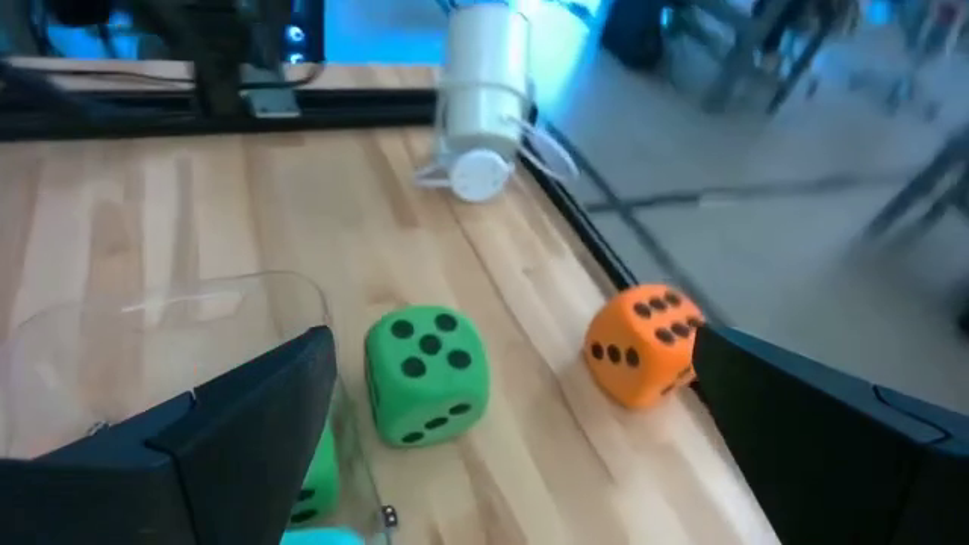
(1) Can you estimate how wide the green die at (429,379) actually is? A rough figure will do.
Solution: 8 centimetres
